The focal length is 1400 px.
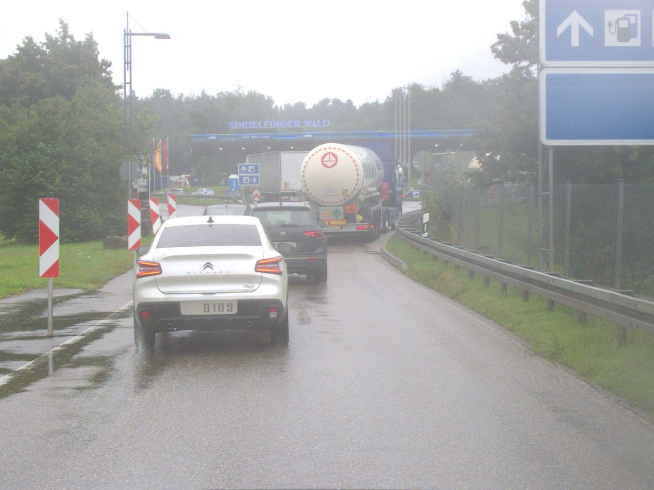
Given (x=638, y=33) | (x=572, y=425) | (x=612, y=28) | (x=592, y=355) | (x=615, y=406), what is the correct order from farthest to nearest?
(x=638, y=33), (x=612, y=28), (x=592, y=355), (x=615, y=406), (x=572, y=425)

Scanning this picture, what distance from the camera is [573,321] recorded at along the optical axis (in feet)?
58.0

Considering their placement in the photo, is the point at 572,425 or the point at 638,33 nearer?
the point at 572,425

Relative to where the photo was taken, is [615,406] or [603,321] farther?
[603,321]

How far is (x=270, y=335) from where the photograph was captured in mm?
15035

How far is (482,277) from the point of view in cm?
2712

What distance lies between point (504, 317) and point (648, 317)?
6.85m

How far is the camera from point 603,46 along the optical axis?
921 inches

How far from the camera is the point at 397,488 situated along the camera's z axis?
7.88 metres

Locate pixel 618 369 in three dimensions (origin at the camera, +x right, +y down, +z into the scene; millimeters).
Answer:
(2763, 1177, 13336)

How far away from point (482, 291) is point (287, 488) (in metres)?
16.5

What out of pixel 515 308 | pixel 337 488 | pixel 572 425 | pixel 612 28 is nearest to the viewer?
pixel 337 488

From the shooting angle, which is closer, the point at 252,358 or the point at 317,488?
the point at 317,488

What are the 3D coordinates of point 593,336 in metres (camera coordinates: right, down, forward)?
(2.96, 1.01, 15.63)

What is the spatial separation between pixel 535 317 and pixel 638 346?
3.79 metres

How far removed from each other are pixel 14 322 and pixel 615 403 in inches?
344

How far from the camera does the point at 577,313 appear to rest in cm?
1838

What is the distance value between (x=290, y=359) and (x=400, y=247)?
24672 mm

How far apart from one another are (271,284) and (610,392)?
14.1 feet

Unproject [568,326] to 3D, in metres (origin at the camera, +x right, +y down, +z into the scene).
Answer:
(2.98, 1.00, 17.32)

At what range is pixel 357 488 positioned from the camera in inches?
312

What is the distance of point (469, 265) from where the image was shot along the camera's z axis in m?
29.3

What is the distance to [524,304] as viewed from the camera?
68.2 feet
